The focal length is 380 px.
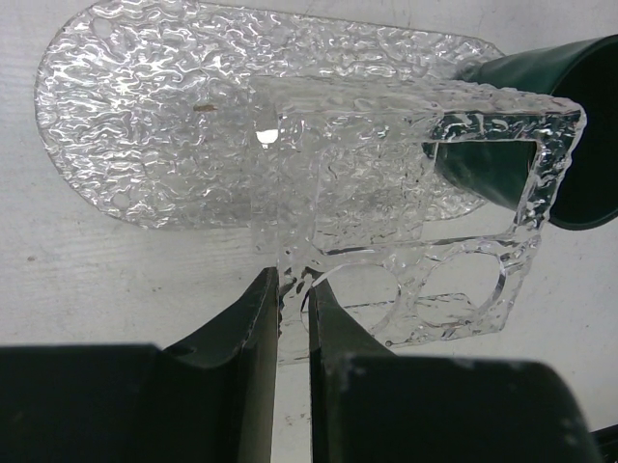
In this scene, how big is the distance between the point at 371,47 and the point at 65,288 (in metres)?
0.22

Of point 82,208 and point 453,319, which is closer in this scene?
point 453,319

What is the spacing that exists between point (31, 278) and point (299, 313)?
0.17m

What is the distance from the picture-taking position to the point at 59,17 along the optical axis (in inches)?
6.80

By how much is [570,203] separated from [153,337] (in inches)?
10.07

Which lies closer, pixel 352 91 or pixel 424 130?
pixel 424 130

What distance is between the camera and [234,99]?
20.5 cm

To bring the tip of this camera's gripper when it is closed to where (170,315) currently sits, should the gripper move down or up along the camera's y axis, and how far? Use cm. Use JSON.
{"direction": "down", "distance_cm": 3.3}

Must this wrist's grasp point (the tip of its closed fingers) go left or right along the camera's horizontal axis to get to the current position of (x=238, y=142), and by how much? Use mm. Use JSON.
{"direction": "left", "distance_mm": 34}

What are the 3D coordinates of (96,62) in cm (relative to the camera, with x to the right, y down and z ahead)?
(-10.2, -8.4, 18.2)

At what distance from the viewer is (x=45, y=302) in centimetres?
21.1

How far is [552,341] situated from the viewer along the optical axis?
0.35 metres

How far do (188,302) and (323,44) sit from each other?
0.17m

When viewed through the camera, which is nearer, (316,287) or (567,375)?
(316,287)

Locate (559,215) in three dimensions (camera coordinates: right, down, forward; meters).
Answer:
(0.129, -0.010, 0.191)

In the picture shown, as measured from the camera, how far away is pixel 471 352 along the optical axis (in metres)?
0.32

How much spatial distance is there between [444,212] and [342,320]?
199mm

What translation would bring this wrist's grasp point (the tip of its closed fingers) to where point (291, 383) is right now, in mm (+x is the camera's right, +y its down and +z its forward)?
(-7, 91, 128)

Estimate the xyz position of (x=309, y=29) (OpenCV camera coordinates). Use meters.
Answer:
(0.001, -0.112, 0.204)

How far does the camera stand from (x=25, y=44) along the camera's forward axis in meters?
0.17

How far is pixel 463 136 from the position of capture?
11.2 centimetres

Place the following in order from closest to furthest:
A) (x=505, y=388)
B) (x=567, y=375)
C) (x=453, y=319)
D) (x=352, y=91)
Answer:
(x=505, y=388) < (x=352, y=91) < (x=453, y=319) < (x=567, y=375)

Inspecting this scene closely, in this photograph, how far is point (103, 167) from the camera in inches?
7.77

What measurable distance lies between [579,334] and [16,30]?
0.47 metres

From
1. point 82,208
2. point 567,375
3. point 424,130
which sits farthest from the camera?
point 567,375

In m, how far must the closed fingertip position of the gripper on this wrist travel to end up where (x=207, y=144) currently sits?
0.10

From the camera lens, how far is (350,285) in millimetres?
265
